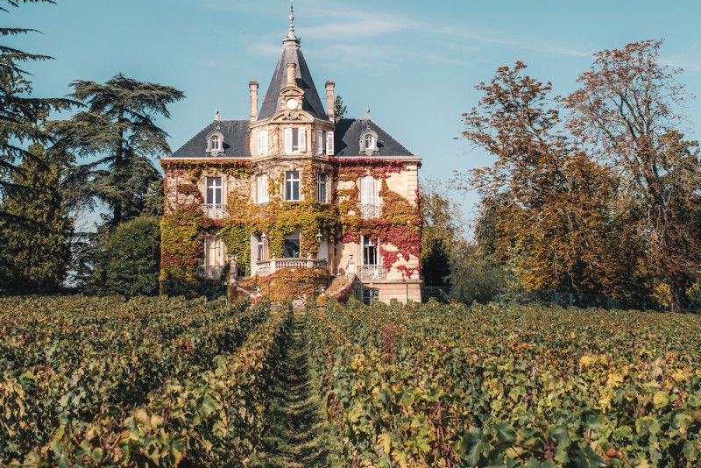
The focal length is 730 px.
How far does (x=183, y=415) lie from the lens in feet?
15.8

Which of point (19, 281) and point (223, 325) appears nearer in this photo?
point (223, 325)

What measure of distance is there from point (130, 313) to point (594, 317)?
13.0 m

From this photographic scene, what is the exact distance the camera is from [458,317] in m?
20.1

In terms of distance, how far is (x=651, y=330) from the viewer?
15.5m

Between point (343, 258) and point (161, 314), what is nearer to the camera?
point (161, 314)

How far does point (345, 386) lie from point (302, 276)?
27957 millimetres

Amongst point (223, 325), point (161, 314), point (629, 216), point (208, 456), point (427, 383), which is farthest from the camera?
point (629, 216)

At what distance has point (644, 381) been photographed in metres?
6.29

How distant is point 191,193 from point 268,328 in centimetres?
2468

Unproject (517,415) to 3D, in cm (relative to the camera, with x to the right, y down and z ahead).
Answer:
(112, 123, 503)

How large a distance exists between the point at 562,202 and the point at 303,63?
654 inches

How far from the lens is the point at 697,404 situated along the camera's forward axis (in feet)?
16.9

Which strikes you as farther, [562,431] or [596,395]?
[596,395]

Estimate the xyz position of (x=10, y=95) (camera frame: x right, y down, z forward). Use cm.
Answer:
(-1348, -550, 2779)

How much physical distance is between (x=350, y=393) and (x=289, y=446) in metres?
3.31

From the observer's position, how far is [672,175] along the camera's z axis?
112ft

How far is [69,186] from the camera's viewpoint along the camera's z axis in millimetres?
41290

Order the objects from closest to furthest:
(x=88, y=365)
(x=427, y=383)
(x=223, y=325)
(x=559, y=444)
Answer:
1. (x=559, y=444)
2. (x=427, y=383)
3. (x=88, y=365)
4. (x=223, y=325)

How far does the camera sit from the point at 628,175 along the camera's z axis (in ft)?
112

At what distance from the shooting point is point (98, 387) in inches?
270

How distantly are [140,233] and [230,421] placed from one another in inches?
1283

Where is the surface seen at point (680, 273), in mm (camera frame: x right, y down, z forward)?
(15154, 1847, 34986)
